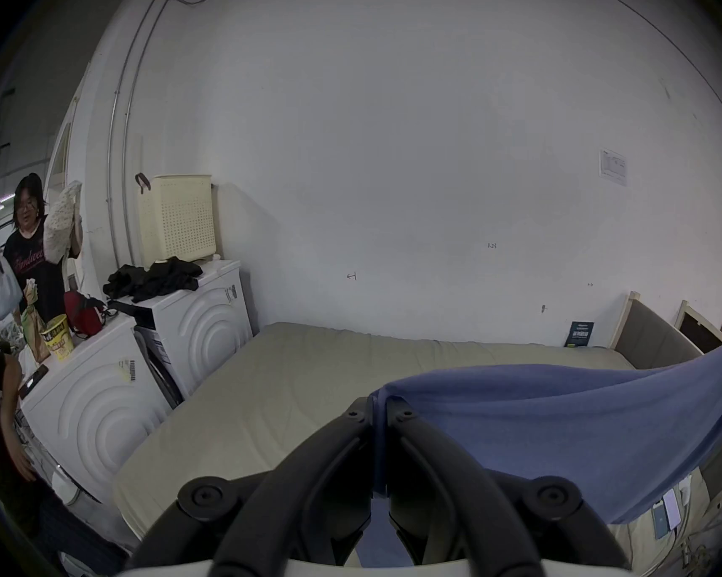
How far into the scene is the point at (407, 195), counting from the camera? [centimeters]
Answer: 96.4 centimeters.
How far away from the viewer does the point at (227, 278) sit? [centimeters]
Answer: 107.7 centimeters.
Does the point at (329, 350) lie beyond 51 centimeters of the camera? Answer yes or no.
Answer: Yes.
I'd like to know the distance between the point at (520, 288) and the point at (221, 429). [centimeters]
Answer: 132.8 centimeters.
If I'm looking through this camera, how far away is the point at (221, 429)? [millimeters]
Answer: 587 millimeters.
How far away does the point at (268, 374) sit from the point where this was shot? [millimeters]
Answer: 853 millimeters.
